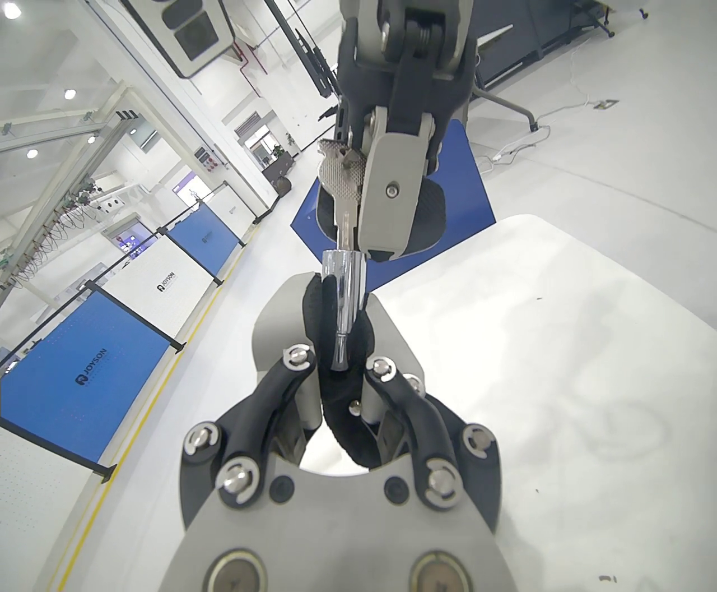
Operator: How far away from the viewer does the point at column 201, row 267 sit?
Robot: roughly 420.6 cm
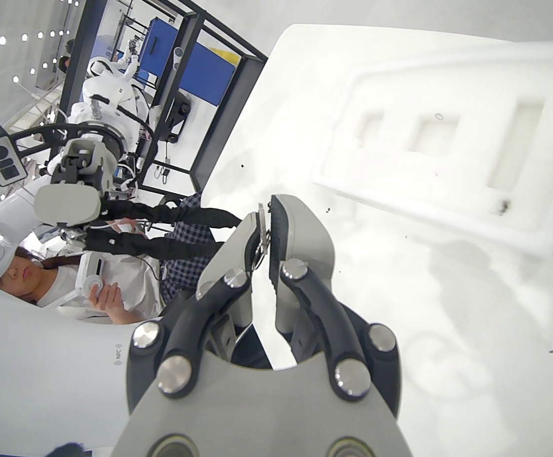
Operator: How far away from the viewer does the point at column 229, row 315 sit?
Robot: roughly 8.0 cm
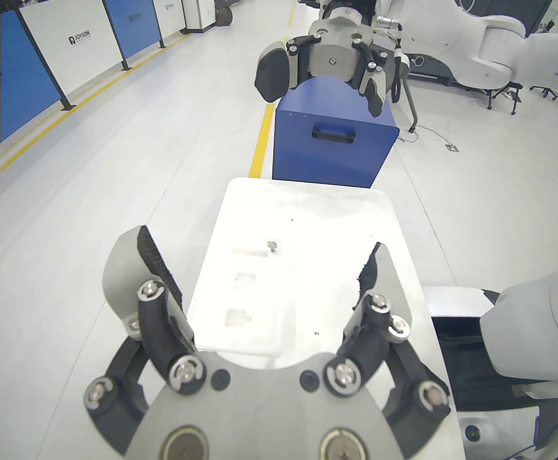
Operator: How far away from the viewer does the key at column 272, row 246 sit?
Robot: roughly 57.4 cm
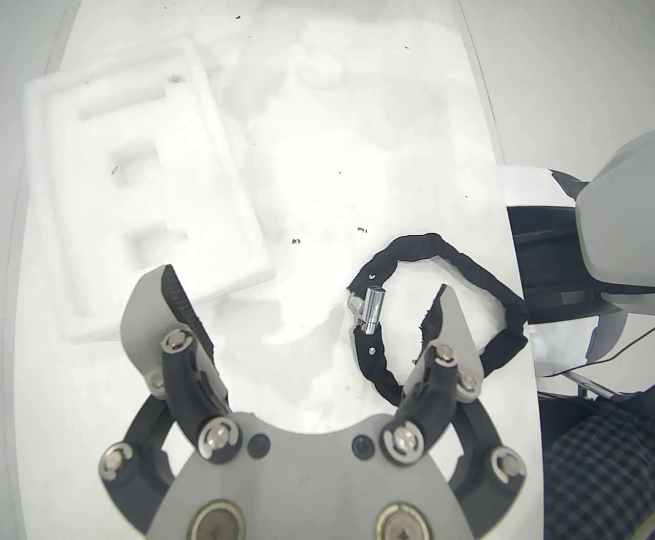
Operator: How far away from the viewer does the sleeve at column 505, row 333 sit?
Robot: roughly 28.0 cm
